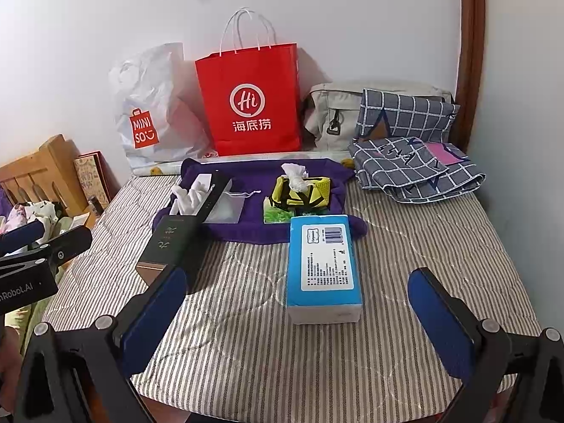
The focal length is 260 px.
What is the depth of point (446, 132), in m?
0.592
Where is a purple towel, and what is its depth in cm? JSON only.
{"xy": [258, 170], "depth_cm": 59.1}
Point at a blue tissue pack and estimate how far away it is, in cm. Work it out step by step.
Location: (324, 269)
Edge pixels: (287, 270), (356, 268)
Span in pixels = √((356 − 287)² + (270 − 268)²) = 69 px
Actual span ≈ 8.9 cm
Depth = focal length × actual span / span in pixels = 260 × 8.9 / 69 = 33.5 cm
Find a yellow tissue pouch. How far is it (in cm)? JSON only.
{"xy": [301, 191], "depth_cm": 45.1}
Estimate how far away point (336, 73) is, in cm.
64.6
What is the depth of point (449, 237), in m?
0.414
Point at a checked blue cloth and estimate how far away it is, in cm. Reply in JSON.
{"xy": [415, 168], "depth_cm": 51.0}
